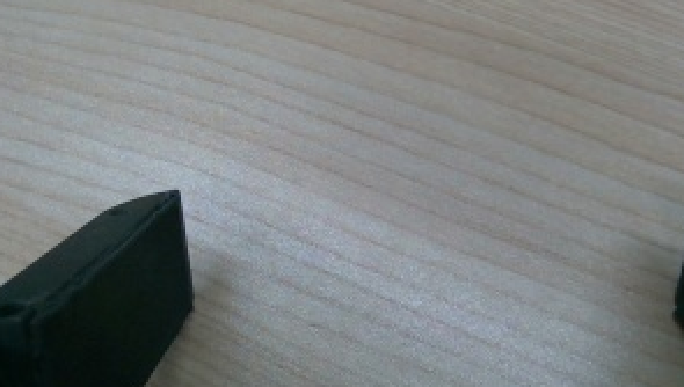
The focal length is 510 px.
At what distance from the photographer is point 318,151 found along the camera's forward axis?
0.11 m

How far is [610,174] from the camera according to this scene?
0.10 meters

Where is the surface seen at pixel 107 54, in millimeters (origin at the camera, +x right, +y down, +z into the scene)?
(-58, -35, 129)

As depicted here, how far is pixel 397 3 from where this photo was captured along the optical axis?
0.13 m

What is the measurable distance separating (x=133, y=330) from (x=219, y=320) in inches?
1.27

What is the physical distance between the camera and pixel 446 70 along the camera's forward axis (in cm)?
11.9

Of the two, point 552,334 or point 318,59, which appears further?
point 318,59

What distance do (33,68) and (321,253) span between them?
0.285ft

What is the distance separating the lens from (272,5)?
0.13 meters

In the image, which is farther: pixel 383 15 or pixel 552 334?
pixel 383 15

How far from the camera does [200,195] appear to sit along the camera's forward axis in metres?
0.11

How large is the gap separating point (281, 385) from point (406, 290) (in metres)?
0.03

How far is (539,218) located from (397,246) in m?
0.03

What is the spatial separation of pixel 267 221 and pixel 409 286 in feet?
0.11

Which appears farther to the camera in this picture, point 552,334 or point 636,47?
point 636,47

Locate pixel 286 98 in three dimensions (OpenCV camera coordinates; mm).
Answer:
(-13, -22, 119)

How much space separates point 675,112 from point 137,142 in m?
0.12

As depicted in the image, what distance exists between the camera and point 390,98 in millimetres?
117

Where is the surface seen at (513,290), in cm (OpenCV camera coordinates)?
(3.4, 1.9, 9.7)

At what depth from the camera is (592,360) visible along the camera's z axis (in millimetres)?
90

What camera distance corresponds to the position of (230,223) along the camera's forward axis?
0.354ft
